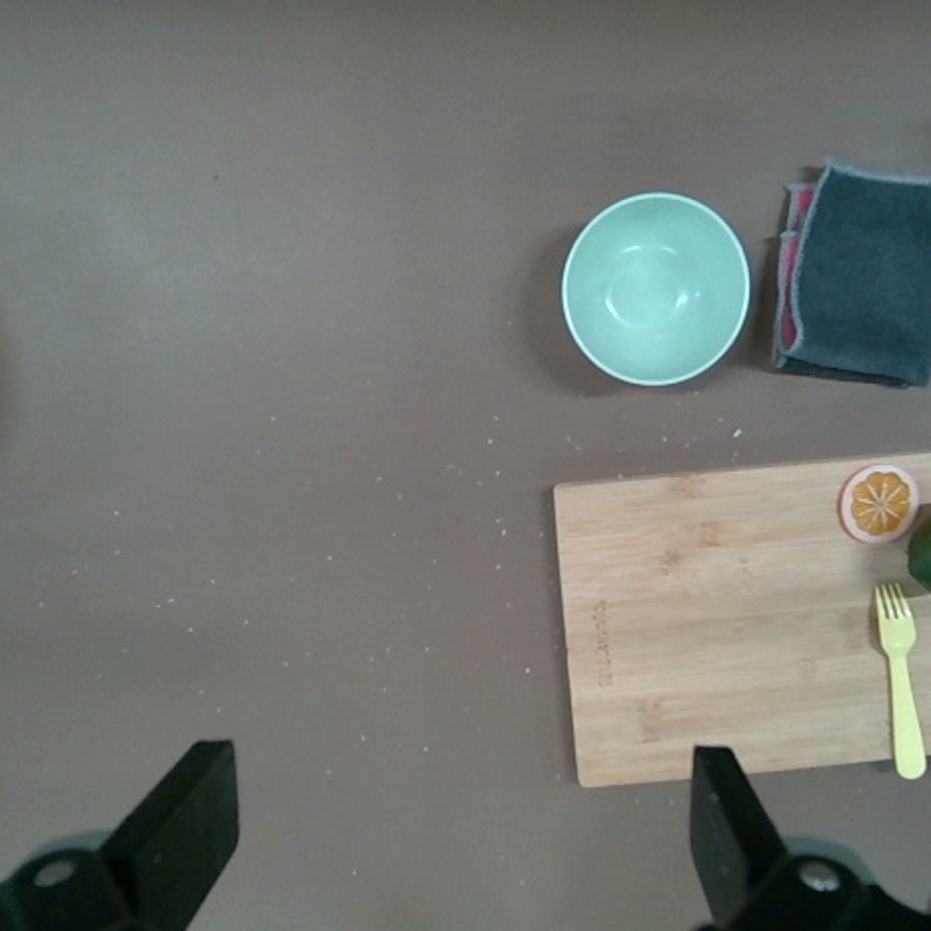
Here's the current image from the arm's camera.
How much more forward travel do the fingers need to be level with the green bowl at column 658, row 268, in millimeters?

Roughly 381 mm ahead of the tips.

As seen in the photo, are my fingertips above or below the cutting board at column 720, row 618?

In the photo, the fingertips are below the cutting board at column 720, row 618.

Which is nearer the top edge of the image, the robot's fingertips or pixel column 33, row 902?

The robot's fingertips are closer to the top edge than pixel column 33, row 902.

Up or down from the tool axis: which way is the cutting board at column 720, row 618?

Shift down.

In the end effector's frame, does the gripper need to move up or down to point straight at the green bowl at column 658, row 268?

The gripper should go up.

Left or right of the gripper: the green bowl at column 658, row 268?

Going by the photo, right.

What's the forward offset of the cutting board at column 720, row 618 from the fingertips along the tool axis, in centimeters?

Around 40.0 cm to go.

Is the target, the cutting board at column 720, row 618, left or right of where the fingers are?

That's right.

